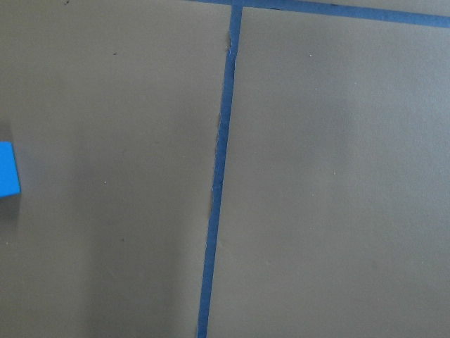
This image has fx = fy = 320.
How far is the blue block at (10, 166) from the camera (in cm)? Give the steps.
Physical span ≈ 5.1 cm
Endpoints: (10, 142), (10, 194)
Apparent span = 194 - 142 = 52 px
Distance from the camera = focal length * physical span / apparent span = 320 * 5.1 / 52 = 31.4 cm
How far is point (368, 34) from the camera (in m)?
0.303
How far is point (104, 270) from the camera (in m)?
0.320
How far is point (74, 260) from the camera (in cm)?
31.9
